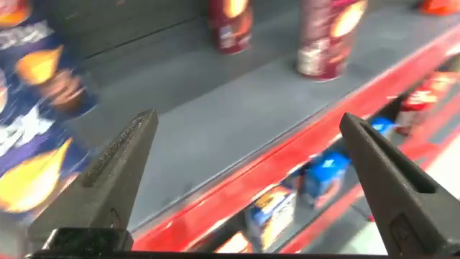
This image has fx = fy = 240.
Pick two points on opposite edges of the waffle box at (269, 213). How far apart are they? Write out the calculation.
Physical span: about 13.7 cm
Opposite edges: (250, 236), (292, 189)
Span in the image = sqrt((292 - 250)^2 + (236 - 189)^2) = 63 px
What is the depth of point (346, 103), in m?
0.327
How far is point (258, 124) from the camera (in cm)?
30.0
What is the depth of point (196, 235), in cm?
23.6
